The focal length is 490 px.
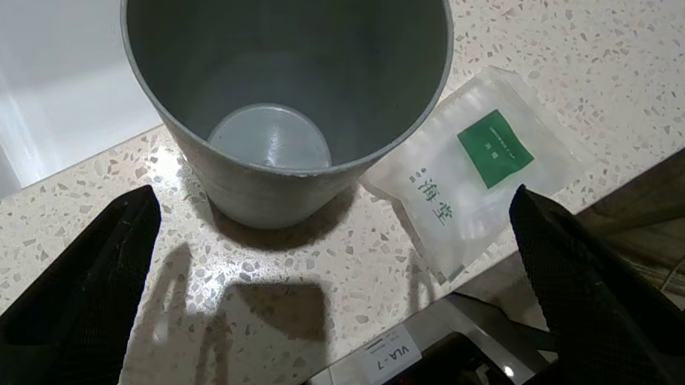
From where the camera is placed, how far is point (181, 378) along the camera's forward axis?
0.609ft

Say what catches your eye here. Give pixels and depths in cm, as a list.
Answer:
- square packet (474,169): 22.3 cm
- grey cup (285,87): 21.0 cm

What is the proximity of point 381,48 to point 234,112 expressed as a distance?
0.286 ft

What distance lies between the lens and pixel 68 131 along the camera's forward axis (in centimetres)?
33.2

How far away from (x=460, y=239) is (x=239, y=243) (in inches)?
3.74

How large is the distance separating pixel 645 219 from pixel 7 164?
1.075m

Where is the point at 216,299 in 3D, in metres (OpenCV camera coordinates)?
(-0.053, 0.045, 0.197)

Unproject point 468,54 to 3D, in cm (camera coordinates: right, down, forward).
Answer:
(6.4, -7.1, 26.4)

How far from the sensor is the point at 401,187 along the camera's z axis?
0.211 metres

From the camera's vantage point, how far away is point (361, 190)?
0.733ft

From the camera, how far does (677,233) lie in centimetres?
101.3

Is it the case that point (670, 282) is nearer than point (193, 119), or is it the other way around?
point (193, 119)

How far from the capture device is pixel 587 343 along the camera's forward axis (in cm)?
11.0

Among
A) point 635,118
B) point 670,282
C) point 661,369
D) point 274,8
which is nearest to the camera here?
point 661,369

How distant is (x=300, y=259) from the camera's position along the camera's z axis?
20.9cm

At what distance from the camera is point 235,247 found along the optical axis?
20.4cm

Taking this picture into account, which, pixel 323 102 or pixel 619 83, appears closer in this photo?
pixel 323 102

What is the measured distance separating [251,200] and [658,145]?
22.3 cm
